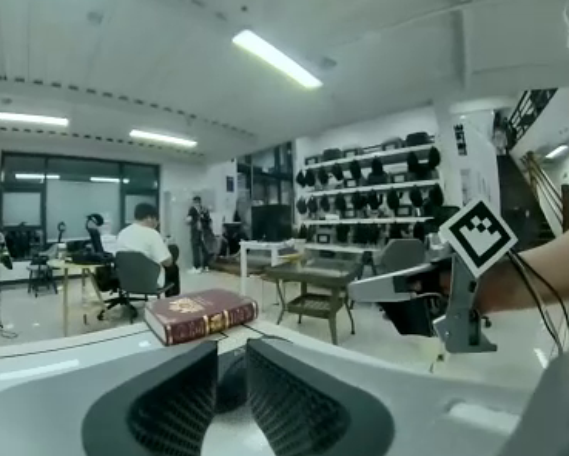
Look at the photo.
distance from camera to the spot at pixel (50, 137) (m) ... 2.87
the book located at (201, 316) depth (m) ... 0.42
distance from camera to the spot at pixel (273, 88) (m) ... 3.00
